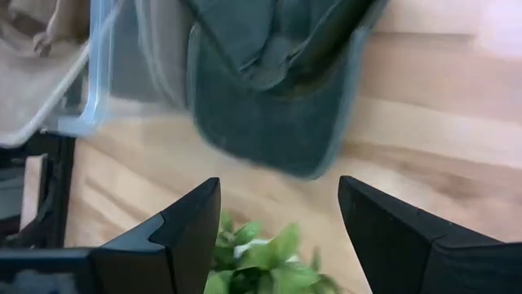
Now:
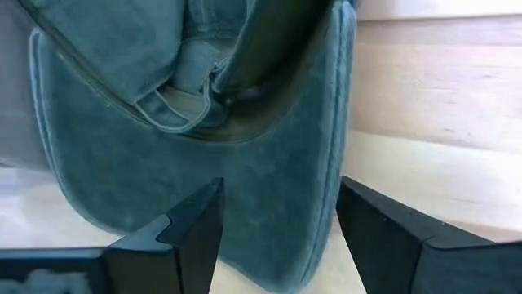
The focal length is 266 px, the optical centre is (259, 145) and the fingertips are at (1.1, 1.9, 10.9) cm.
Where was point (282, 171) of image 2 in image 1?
[320, 114]
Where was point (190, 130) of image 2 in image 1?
[269, 89]
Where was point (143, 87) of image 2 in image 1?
[244, 62]
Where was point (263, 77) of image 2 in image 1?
[317, 62]
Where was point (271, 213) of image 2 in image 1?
[311, 138]
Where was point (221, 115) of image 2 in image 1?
[289, 81]
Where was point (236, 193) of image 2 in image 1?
[292, 127]
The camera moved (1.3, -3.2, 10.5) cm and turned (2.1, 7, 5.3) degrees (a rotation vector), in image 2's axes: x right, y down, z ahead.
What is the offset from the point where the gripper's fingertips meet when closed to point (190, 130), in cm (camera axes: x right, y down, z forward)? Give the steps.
Match in image 1: (269, 89)
Lens distortion: small
Corrected for the turn = (269, 89) rotated by (-2.1, -7, -5.3) degrees = (232, 100)
Shift in x = 232 - 190 = 42 px
Pixels from centre = 232 - 259 = -27 px
Depth = (focal length * move right - pixels from centre * move ahead) / shift = (266 * 1.3 - (-27) * 10.5) / 42 = (345.8 - (-283.5)) / 42 = 629.3 / 42 = 15.0 cm
Right of the camera = (x - centre x) * depth / focal length = (190 - 259) * 15.0 / 266 = -3.9 cm
Down from the camera = (y - centre y) * depth / focal length = (130 - 145) * 15.0 / 266 = -0.8 cm
Offset = (right, down, depth) - fingertips = (-3.9, -0.8, 15.0) - (1.1, 1.9, 10.9) = (-5.0, -2.7, 4.1) cm
Between the fingers? no
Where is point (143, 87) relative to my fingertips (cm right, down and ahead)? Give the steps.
Match in image 1: (244, 62)
Lens distortion: small
Corrected for the turn = (244, 62) rotated by (-2.1, -7, -5.3) degrees = (204, 75)
Shift in x = 204 - 143 = 61 px
Pixels from centre = 204 - 259 = -55 px
Depth = (focal length * move right - pixels from centre * move ahead) / shift = (266 * 1.3 - (-55) * 10.5) / 61 = (345.8 - (-577.5)) / 61 = 923.3 / 61 = 15.1 cm
Right of the camera = (x - centre x) * depth / focal length = (143 - 259) * 15.1 / 266 = -6.6 cm
Down from the camera = (y - centre y) * depth / focal length = (87 - 145) * 15.1 / 266 = -3.3 cm
Offset = (right, down, depth) - fingertips = (-6.6, -3.3, 15.1) - (1.1, 1.9, 10.9) = (-7.7, -5.2, 4.2) cm
Between the fingers? no
